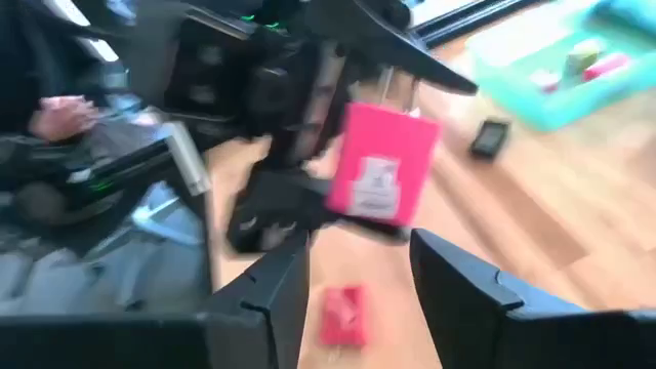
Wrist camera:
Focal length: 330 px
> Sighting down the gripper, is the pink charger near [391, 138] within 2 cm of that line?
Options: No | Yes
No
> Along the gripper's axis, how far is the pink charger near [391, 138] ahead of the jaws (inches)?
1.0 in
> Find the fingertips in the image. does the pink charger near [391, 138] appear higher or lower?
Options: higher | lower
higher
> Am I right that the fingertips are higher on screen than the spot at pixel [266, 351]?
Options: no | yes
yes
